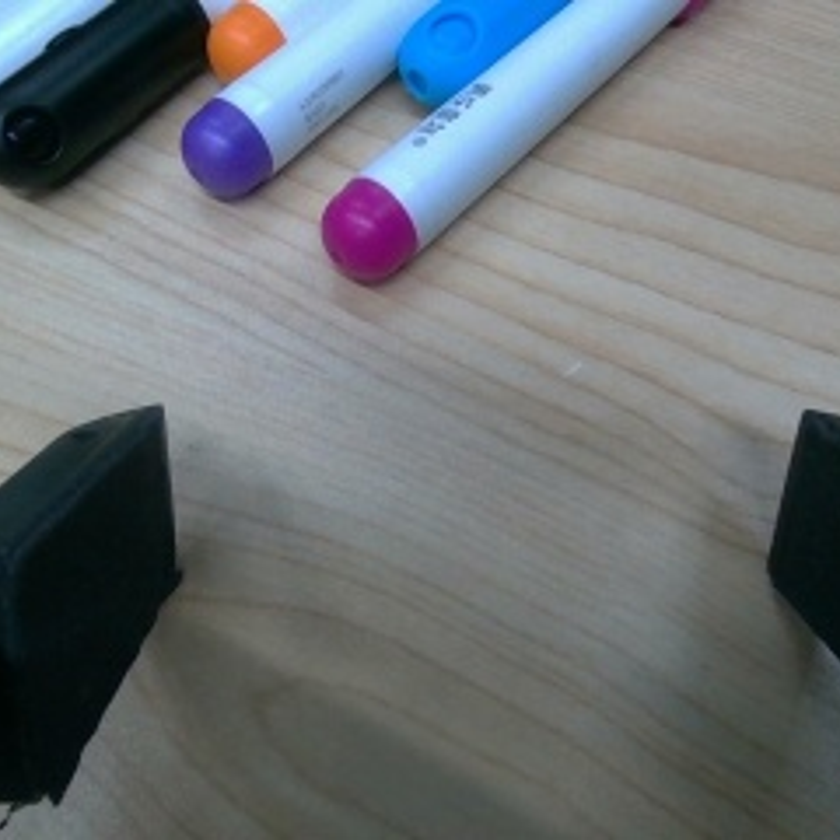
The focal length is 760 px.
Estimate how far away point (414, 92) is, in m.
0.135
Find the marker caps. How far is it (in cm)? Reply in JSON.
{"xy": [365, 225], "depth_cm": 11.4}
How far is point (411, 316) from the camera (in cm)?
12.1
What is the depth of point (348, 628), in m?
0.099
